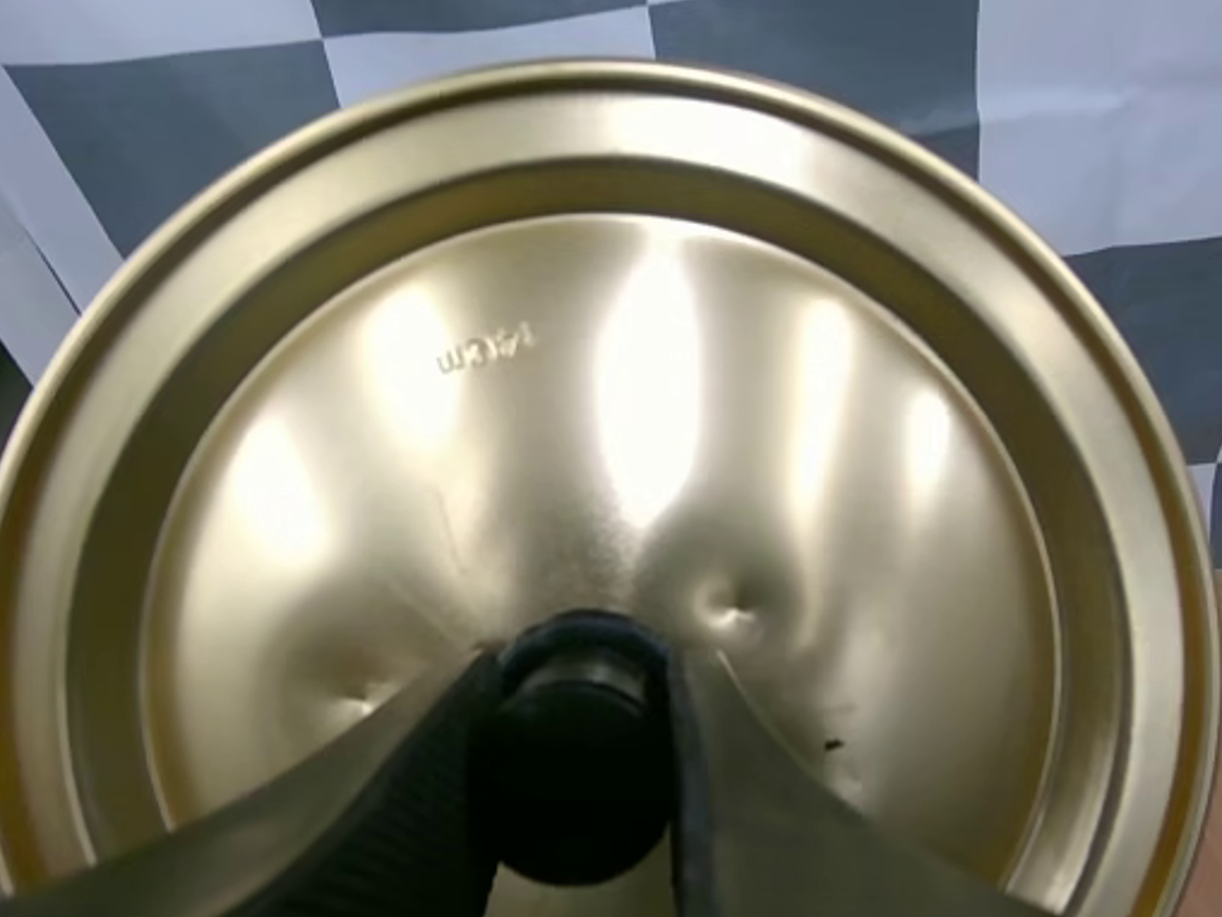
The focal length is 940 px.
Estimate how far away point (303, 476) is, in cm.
15.4
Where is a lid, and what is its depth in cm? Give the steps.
Location: (656, 344)
Endpoints: (11, 445), (1206, 559)
Apparent span = √((1206 − 11)² + (559 − 445)²) = 1200 px
True span ≈ 18.7 cm
Distance = focal length × true span / apparent span = 940 × 18.7 / 1200 = 14.6 cm
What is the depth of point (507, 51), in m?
0.435
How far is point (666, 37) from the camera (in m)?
0.438
